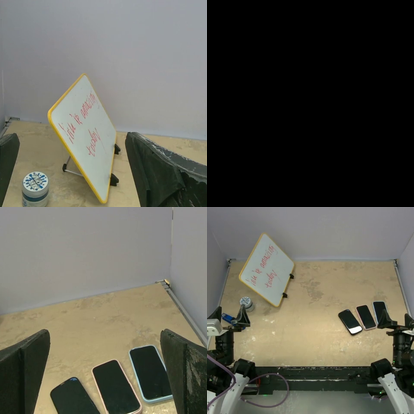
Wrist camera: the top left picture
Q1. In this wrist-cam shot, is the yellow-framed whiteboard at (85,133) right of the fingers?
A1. Yes.

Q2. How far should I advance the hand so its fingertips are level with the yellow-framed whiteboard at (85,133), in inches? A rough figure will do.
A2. Approx. 8 in.

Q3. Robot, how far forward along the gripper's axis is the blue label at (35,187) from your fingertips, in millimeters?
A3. Approx. 63 mm.

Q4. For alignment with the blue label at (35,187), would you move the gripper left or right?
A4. Left.

